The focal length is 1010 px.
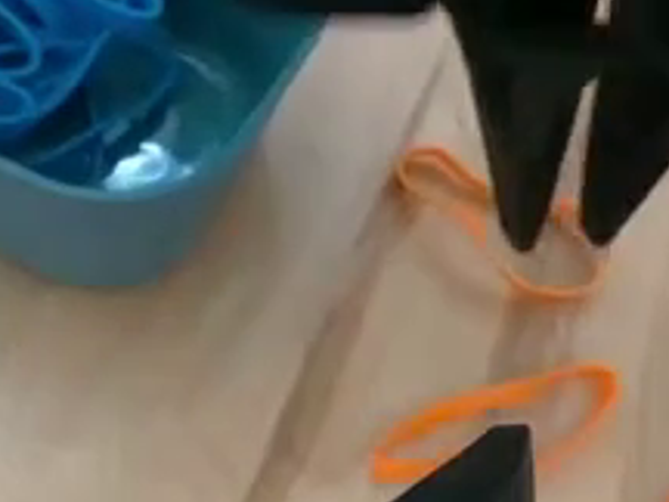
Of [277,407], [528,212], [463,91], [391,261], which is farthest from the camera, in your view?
[463,91]

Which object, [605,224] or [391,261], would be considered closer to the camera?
[605,224]

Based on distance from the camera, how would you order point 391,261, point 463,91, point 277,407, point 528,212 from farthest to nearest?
point 463,91 → point 391,261 → point 277,407 → point 528,212

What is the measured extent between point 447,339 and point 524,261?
39 mm

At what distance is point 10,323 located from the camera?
0.27 meters

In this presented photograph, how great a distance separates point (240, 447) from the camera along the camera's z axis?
0.26m

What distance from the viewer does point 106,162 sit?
0.29 meters

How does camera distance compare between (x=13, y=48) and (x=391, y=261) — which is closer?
(x=13, y=48)

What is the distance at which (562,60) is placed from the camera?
205 millimetres

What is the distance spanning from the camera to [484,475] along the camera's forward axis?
8.9 centimetres

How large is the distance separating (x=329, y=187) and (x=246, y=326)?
0.05 m

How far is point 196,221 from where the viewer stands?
25.6 centimetres

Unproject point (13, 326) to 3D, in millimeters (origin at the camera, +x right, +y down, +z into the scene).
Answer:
(-73, 19, 264)

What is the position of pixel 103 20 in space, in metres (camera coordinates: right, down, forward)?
(-0.055, -0.058, 0.278)

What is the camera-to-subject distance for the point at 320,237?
0.969 ft

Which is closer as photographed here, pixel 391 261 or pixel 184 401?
pixel 184 401

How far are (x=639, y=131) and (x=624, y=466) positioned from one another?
3.91 inches

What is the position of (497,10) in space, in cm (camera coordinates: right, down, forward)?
(3.2, -4.7, 19.7)

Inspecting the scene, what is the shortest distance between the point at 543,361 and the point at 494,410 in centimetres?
2.4

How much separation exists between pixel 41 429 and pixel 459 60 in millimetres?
175

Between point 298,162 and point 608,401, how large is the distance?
115 millimetres

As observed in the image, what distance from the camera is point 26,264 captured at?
0.27 metres

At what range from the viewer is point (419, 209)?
30.7 centimetres
